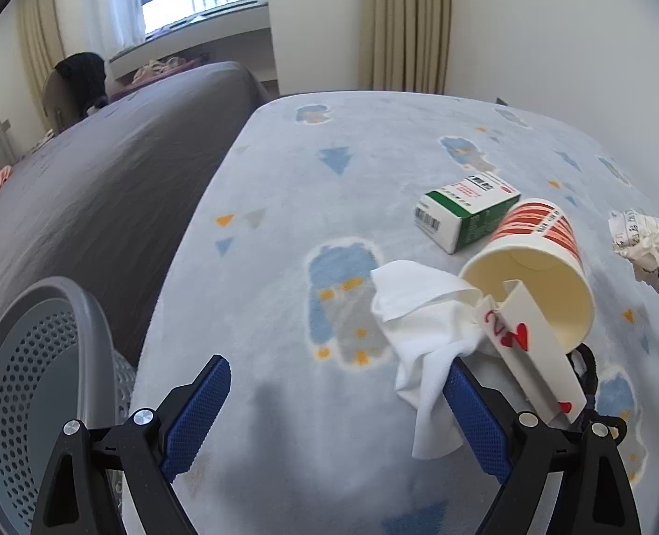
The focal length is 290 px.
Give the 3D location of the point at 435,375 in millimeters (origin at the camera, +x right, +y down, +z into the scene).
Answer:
(42, 43, 102)

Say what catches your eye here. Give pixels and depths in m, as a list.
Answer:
- white tissue [420, 323]: 0.123 m
- playing card [532, 342]: 0.090 m

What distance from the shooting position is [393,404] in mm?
121

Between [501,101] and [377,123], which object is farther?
[501,101]

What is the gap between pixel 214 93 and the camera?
63.5cm

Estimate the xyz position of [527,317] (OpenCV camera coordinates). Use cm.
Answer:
(7.7, 1.9, 9.1)

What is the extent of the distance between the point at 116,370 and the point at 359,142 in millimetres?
302

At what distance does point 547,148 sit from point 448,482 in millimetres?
434

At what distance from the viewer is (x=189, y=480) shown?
9.7 centimetres

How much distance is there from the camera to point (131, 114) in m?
0.473

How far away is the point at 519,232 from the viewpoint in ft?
0.366

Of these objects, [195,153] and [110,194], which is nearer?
[110,194]

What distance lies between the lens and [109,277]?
13.66 inches

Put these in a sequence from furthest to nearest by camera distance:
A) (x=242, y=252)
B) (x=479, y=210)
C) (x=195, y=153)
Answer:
(x=195, y=153)
(x=242, y=252)
(x=479, y=210)

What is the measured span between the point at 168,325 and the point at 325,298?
0.327 ft

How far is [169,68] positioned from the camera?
1.452 metres

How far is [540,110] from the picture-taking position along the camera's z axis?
65.4 centimetres

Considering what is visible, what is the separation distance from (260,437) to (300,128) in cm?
32.6
